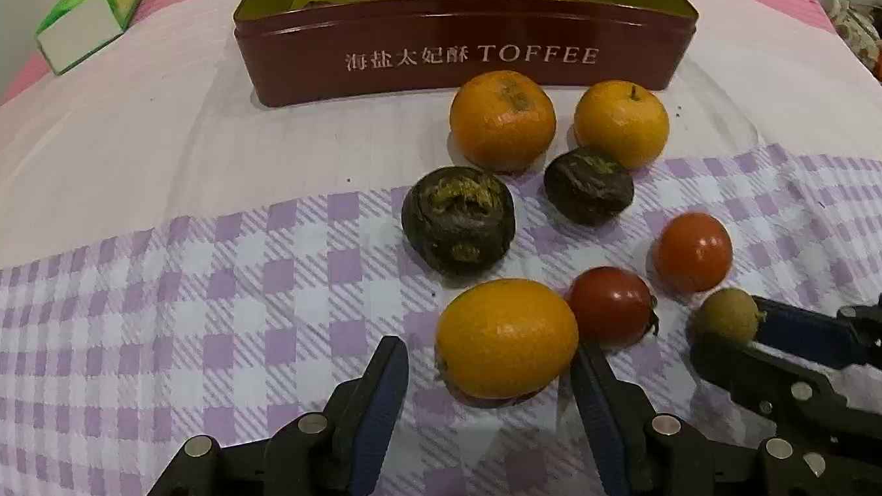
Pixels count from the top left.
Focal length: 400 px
To pick up the dark round fruit @ (x=457, y=216), how wide is it across in cm?
=> 3.8
